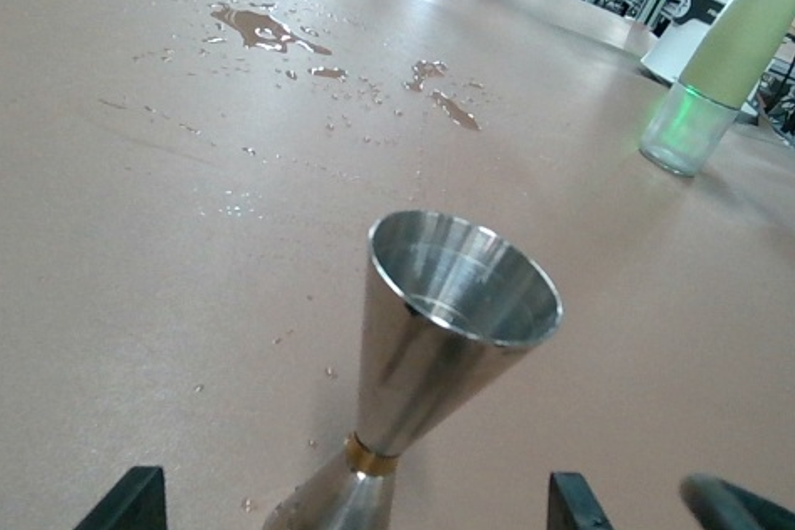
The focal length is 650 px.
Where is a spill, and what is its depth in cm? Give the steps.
Location: (264, 32)
Opposite edges: (220, 21), (321, 45)
Size in pixels = sqrt((321 - 220)**2 + (45 - 21)**2) = 104 px
True size ~ 9.7 cm
Distance = focal length * true size / size in pixels = 650 * 9.7 / 104 = 60.6 cm
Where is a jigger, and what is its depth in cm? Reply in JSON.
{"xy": [457, 306], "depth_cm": 17.1}
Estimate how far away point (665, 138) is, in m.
0.700
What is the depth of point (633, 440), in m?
0.309
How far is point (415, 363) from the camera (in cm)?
13.9
